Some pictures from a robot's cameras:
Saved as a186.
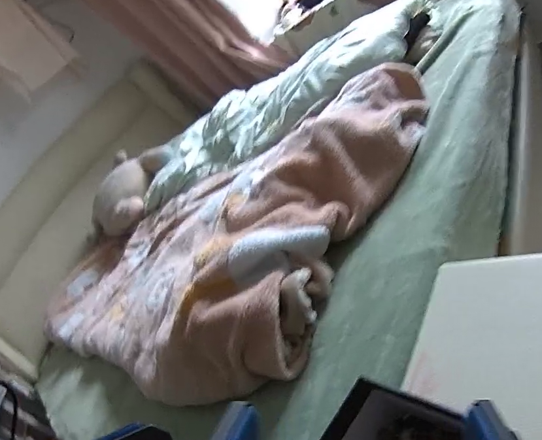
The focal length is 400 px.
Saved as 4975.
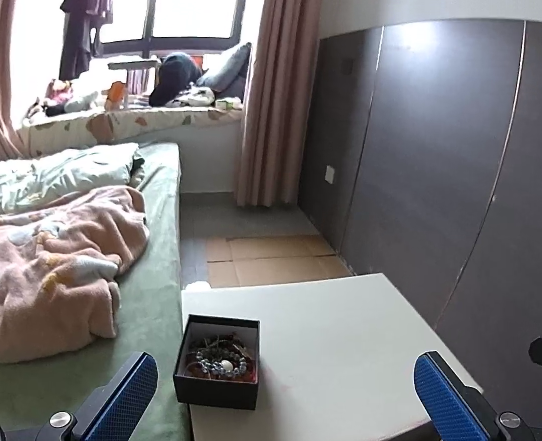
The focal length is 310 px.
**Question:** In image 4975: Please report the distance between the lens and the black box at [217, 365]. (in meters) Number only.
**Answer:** 0.36

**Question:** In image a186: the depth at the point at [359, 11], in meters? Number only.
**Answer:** 1.59

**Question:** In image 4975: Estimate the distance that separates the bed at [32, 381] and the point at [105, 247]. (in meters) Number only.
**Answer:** 0.32

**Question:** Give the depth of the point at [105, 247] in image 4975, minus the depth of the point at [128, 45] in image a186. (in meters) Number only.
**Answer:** -1.78

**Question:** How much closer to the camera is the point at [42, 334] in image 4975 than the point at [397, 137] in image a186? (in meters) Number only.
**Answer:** 0.14

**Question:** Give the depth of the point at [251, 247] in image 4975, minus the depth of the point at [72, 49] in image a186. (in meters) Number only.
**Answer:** -0.43

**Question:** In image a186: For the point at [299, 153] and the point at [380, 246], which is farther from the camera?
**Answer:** point at [299, 153]

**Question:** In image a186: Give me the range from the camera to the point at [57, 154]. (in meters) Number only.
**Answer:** 2.01

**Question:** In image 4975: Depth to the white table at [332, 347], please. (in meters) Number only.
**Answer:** 0.46

